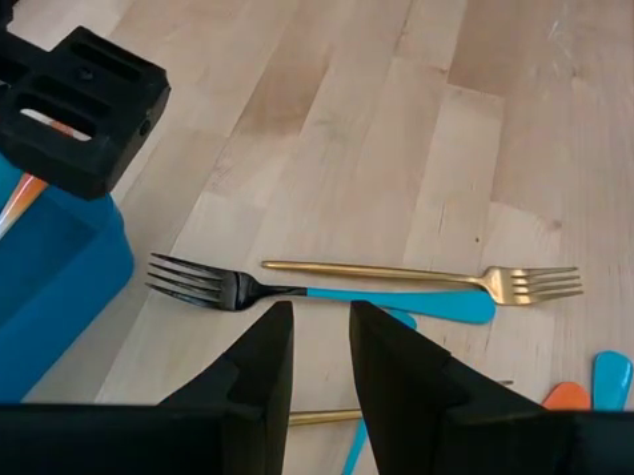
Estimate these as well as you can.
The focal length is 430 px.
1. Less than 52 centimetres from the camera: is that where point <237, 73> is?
yes
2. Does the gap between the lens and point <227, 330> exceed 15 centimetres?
yes
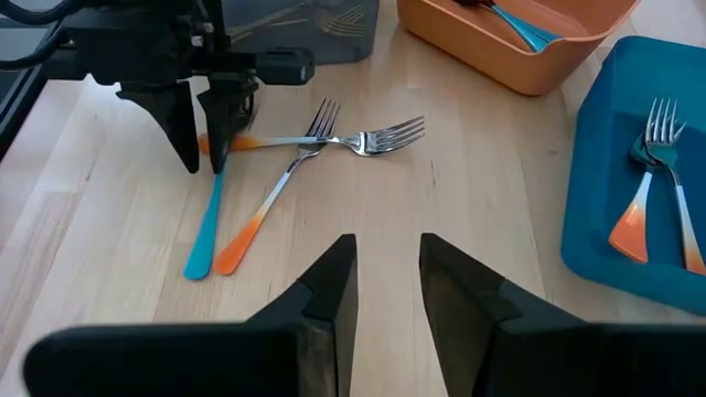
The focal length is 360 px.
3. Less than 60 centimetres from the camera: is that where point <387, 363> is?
yes
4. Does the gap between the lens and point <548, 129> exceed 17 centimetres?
yes
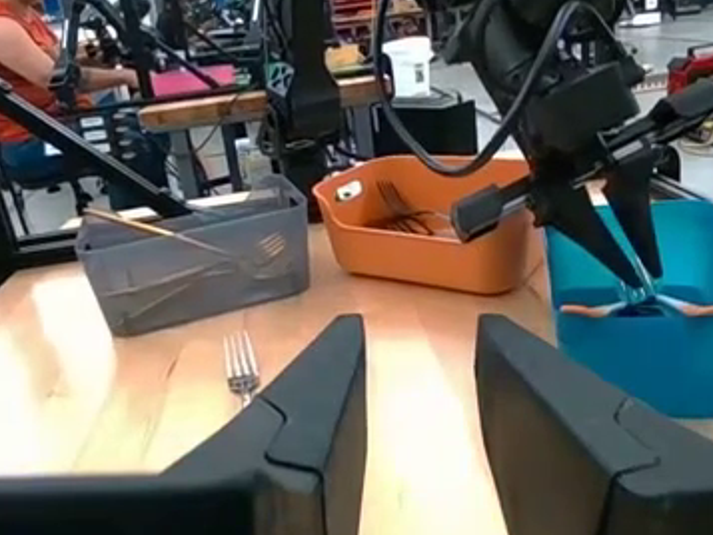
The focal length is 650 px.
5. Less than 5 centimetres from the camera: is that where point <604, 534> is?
no
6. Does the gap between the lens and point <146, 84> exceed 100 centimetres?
yes
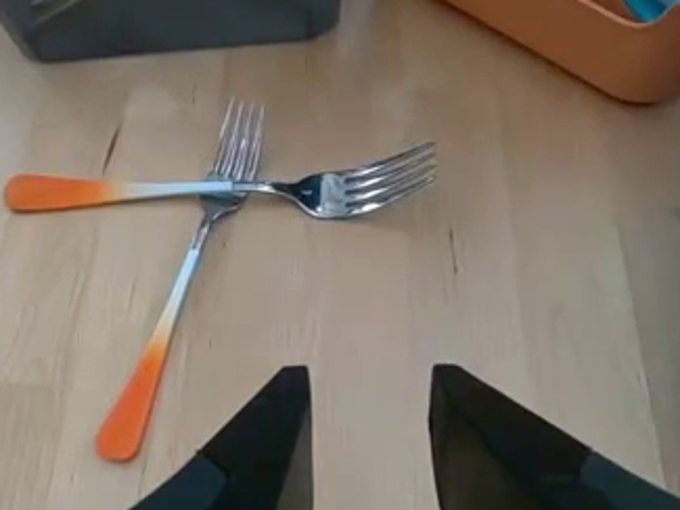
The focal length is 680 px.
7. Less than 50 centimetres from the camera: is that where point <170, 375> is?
yes
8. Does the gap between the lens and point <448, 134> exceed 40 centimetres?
no
